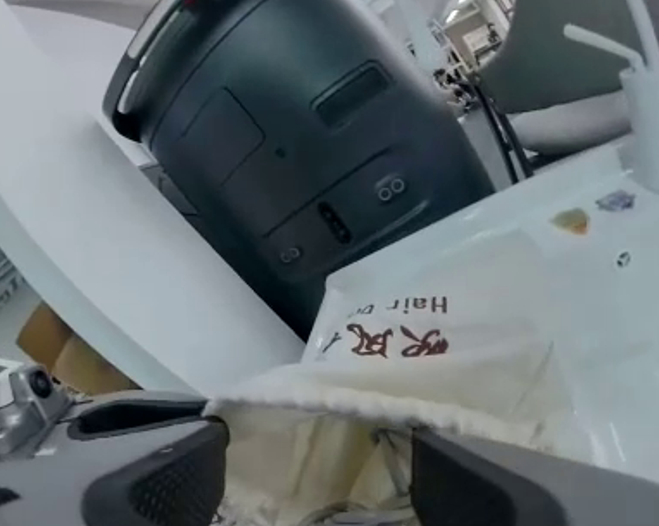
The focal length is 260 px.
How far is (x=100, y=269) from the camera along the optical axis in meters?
0.307

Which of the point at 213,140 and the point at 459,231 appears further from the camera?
the point at 213,140

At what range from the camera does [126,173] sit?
1.312 ft

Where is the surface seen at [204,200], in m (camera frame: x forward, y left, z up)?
(0.519, 0.263, 0.137)

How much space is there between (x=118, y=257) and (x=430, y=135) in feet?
1.755

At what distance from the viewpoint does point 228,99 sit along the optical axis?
15.73 inches

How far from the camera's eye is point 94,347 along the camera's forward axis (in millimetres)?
385

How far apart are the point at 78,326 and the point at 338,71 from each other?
0.624 metres

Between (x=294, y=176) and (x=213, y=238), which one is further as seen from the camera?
(x=213, y=238)

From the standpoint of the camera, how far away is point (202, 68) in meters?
0.376

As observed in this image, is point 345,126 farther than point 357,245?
No

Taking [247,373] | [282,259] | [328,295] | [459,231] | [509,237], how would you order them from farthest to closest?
[282,259]
[247,373]
[328,295]
[459,231]
[509,237]

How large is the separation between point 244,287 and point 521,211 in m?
0.486

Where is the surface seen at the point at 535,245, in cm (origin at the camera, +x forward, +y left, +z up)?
(23.1, -21.1, 2.3)

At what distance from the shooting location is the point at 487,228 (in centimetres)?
27.9

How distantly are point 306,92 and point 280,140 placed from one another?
0.292 feet

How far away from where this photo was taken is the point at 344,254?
0.510 m

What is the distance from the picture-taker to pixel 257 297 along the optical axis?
1.764 feet

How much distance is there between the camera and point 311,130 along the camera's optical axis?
1.347 feet

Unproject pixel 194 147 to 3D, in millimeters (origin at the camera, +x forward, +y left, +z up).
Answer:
(456, 257, 230)

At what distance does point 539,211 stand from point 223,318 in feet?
1.641

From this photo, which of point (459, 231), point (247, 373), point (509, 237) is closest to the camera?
point (509, 237)

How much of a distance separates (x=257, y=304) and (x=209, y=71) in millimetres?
450
